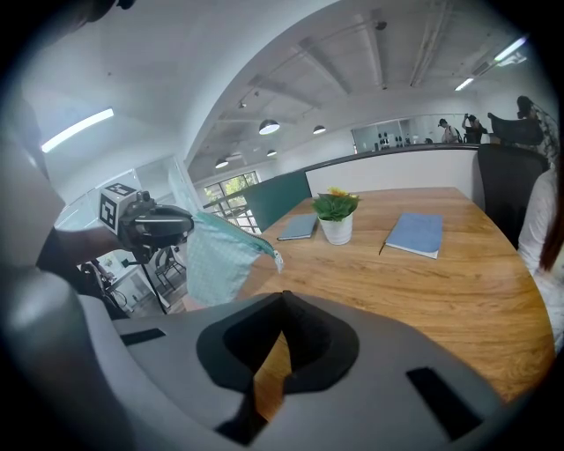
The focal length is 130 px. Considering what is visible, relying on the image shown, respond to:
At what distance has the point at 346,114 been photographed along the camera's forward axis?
3.851 m

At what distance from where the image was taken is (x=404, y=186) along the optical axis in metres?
0.590

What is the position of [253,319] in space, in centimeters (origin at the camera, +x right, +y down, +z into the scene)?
(-1.8, 5.8, 7.1)

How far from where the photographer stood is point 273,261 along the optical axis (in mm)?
453

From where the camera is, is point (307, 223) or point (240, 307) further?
point (307, 223)

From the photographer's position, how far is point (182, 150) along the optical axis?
2.254 m

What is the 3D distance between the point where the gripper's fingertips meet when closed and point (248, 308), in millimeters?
35

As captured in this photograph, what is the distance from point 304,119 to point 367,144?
8.848 ft

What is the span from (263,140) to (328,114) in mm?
2690

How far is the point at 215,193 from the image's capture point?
436.9cm

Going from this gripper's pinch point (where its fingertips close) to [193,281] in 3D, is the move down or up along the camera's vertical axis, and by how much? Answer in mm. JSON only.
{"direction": "down", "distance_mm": 51}

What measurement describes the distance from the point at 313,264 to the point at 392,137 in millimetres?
6194

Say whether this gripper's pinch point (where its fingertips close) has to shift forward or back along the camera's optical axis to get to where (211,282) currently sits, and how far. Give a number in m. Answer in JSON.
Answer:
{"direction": "forward", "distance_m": 0.102}

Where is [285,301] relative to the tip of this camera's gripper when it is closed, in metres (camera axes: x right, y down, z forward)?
(0.009, 0.007, -0.011)

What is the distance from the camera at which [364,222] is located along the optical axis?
0.465 meters

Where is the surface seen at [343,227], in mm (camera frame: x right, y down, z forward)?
(174, 7, 364)

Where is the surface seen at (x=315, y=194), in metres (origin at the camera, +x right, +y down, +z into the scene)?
(0.251, -0.237, 0.985)

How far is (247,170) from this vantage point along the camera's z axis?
5.013 meters

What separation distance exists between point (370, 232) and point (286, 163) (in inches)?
232.75

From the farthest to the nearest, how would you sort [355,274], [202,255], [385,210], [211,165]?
[211,165] > [385,210] > [355,274] > [202,255]

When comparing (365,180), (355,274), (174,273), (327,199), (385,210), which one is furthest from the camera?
(174,273)

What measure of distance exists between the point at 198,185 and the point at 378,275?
5.044 metres

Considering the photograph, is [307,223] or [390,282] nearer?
[390,282]

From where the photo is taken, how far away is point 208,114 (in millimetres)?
1352

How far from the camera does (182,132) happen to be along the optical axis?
76.00 inches

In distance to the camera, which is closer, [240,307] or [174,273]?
[240,307]

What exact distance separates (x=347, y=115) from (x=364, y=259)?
5.917 m
